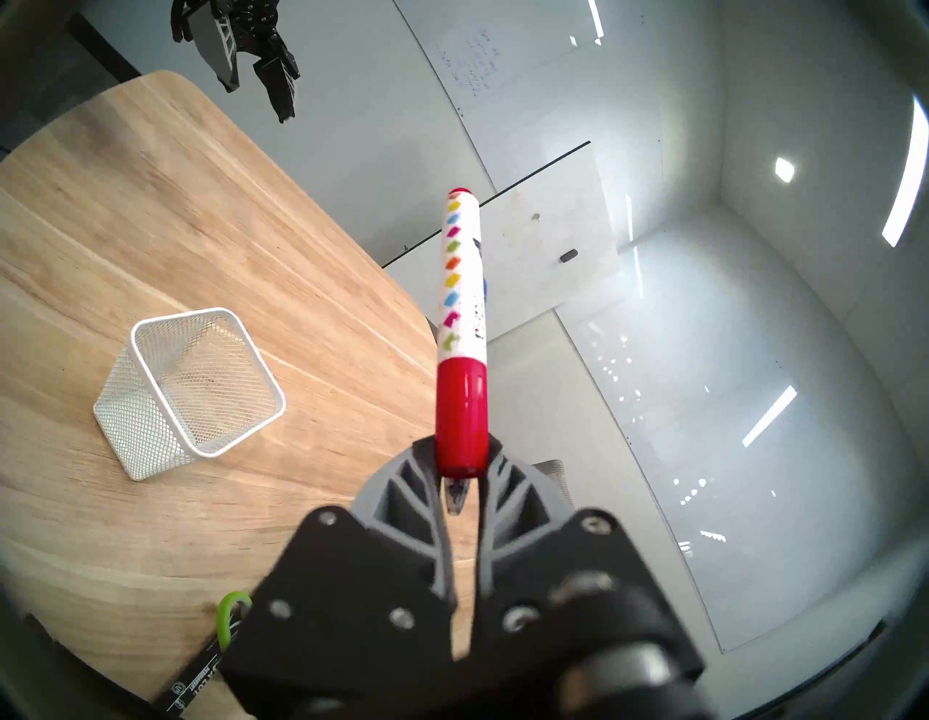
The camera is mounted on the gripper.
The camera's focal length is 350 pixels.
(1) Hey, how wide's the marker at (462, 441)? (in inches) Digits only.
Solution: 0.6
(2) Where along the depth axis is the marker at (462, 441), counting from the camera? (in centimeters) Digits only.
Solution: 10.2
